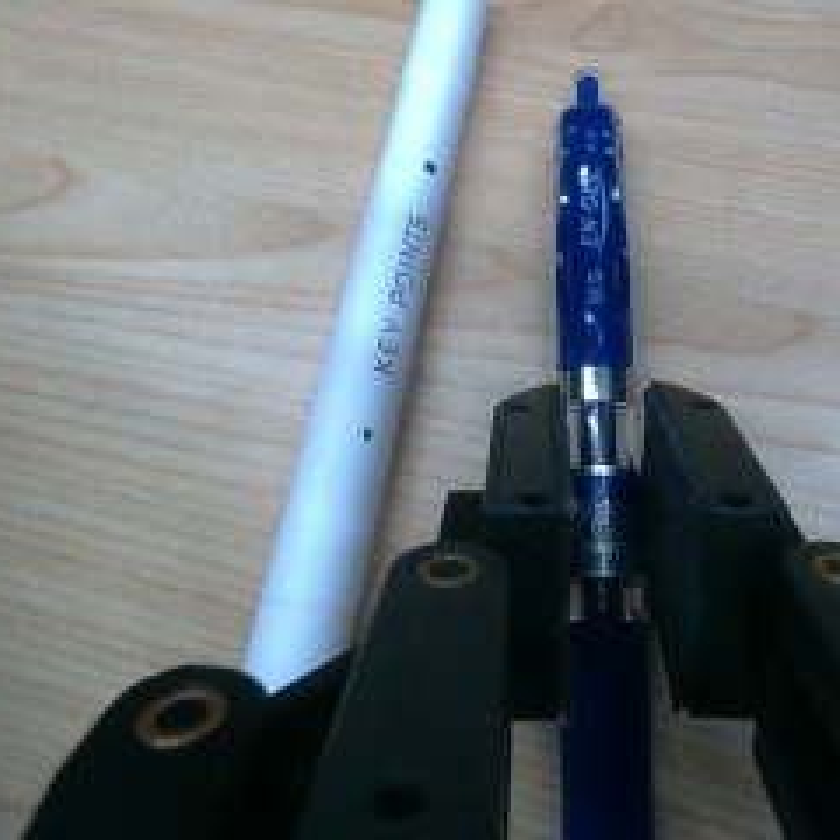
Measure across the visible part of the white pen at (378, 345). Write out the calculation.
Physical size ≈ 1.2 cm
Opposite edges: (333, 334), (411, 353)
Size in pixels = √((411 - 333)² + (353 - 334)²) = 80 px
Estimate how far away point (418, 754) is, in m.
0.051
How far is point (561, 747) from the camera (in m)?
0.082
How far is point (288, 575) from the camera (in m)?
0.099
